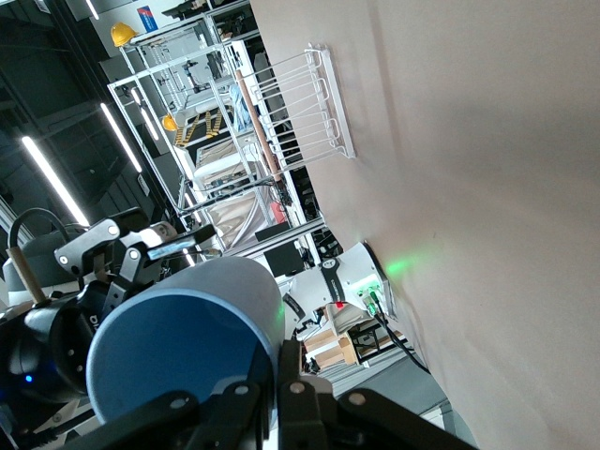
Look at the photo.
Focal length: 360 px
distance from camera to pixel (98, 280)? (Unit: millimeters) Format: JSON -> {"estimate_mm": 270}
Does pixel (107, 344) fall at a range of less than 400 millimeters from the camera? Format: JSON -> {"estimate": true}
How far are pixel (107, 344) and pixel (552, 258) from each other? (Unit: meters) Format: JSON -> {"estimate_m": 0.36}
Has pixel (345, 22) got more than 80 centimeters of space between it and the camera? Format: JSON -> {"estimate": false}
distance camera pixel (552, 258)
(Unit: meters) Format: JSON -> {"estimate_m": 0.33}
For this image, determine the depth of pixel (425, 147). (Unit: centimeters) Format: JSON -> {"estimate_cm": 48}
